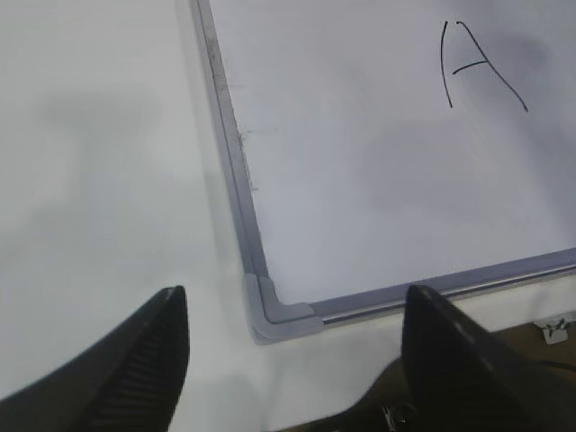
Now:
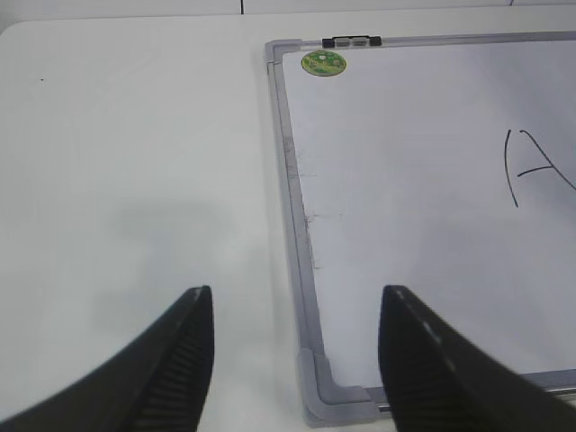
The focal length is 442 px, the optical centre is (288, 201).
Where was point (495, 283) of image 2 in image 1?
[429, 188]
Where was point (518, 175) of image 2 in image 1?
[454, 73]
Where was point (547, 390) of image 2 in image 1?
[474, 285]
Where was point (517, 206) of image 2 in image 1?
[451, 106]
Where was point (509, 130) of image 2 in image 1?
[446, 22]
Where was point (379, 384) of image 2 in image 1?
[324, 300]
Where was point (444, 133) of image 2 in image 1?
[380, 28]
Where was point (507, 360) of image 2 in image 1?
[438, 262]
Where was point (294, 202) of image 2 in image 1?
[225, 117]
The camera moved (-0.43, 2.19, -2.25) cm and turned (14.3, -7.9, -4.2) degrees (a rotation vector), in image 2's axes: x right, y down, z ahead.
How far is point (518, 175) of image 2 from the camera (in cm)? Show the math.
In image 1: (454, 73)
Lens distortion: small
With the camera's turn undone = (454, 73) rotated by (-14.3, 7.9, 4.2) degrees = (525, 197)
Shift in y = 197 − 175 = 22 px
Pixels from centre = 197 − 201 = -4 px
Depth = (focal length × move down − pixels from centre × move ahead) / shift = (442 × 2.19 − (-4) × (-2.25)) / 22 = (967.98 − 9) / 22 = 958.98 / 22 = 43.6 cm
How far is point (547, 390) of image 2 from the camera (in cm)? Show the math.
In image 1: (474, 285)
Lens distortion: small
With the camera's turn undone = (474, 285) rotated by (-14.3, 7.9, 4.2) degrees = (560, 438)
Shift in y = 438 − 390 = 48 px
Pixels from centre = 438 − 201 = 237 px
Depth = (focal length × move down − pixels from centre × move ahead) / shift = (442 × 2.19 − 237 × (-2.25)) / 48 = (967.98 − (-533.25)) / 48 = 1501.23 / 48 = 31.3 cm
